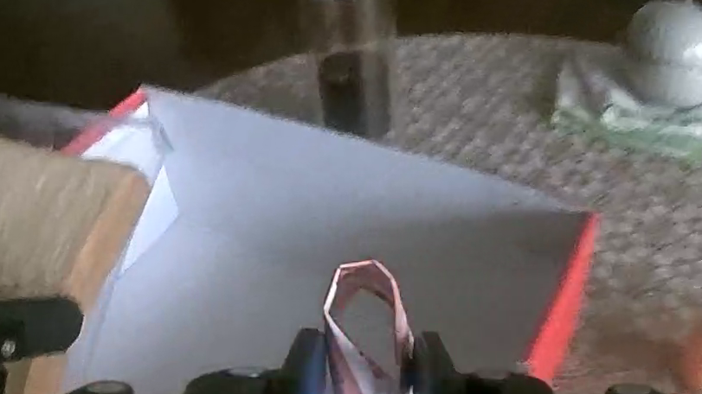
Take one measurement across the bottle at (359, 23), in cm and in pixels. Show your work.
Real size ≈ 6.2 cm
Edge pixels: (302, 26), (394, 22)
Size in pixels = √((394 - 302)² + (26 - 22)²) = 92 px
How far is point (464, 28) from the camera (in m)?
1.67
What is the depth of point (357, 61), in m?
0.43
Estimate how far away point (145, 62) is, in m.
1.74
